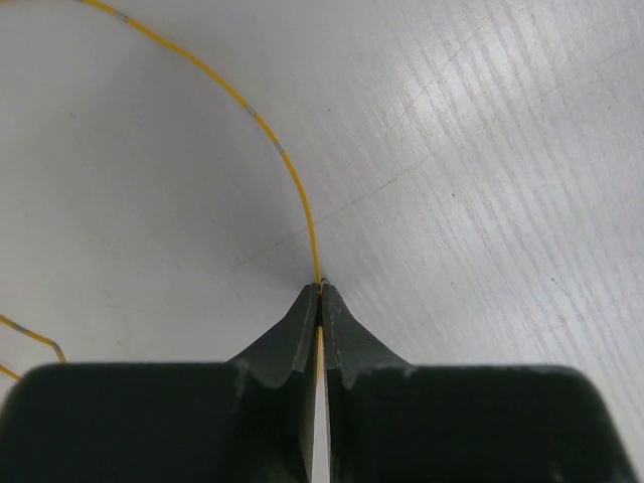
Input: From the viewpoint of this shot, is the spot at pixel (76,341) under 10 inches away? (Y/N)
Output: Y
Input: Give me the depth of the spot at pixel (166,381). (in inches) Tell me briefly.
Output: Measured from the camera, the spot at pixel (166,381) is 1.3 inches away.
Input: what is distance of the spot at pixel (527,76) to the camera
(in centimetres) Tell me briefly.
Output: The estimated depth of the spot at pixel (527,76) from the camera is 11.7 centimetres.
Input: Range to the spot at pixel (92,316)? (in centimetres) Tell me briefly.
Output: The estimated depth of the spot at pixel (92,316) from the camera is 16.7 centimetres.
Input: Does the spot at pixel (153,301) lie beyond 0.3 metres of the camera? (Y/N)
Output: N
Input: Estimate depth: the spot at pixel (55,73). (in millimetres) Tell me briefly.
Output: Measured from the camera, the spot at pixel (55,73) is 124 millimetres away.
